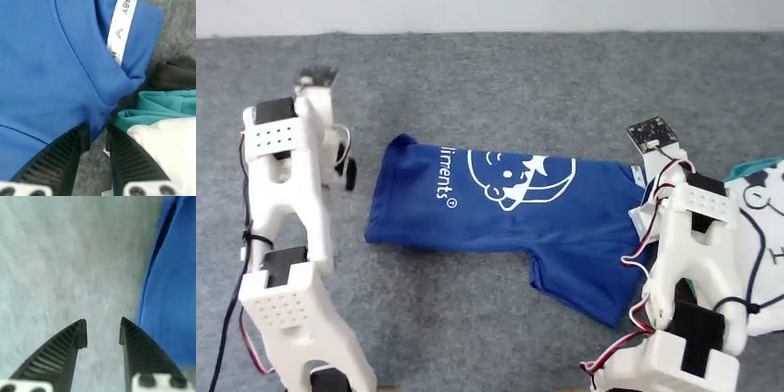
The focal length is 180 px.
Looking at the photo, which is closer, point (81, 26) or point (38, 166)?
point (38, 166)

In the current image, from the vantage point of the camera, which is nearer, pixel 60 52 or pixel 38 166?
pixel 38 166

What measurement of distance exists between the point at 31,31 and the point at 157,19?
8.0 centimetres

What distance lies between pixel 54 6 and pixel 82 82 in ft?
0.17

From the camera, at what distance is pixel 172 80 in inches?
4.90

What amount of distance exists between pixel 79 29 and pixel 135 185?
0.09 m

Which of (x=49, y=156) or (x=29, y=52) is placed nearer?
(x=49, y=156)

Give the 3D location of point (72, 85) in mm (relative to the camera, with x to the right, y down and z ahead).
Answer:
(-17, -8, 125)

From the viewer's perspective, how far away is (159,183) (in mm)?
74

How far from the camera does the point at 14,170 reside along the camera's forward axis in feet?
0.43

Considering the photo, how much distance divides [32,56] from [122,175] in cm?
9.2

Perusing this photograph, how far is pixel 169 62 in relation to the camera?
0.13m

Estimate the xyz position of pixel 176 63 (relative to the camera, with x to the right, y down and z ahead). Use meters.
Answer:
(0.055, -0.024, 0.130)

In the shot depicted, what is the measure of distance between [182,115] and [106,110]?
0.163 ft

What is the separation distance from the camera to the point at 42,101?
12.8cm

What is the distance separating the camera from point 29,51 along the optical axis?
12.3 cm

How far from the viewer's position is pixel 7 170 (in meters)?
0.13

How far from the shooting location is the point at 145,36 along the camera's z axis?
4.63 inches

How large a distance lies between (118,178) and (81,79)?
6.7 cm

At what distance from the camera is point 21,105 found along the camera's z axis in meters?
0.13

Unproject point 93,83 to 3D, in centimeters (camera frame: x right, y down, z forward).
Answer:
(-0.3, -0.9, 12.4)
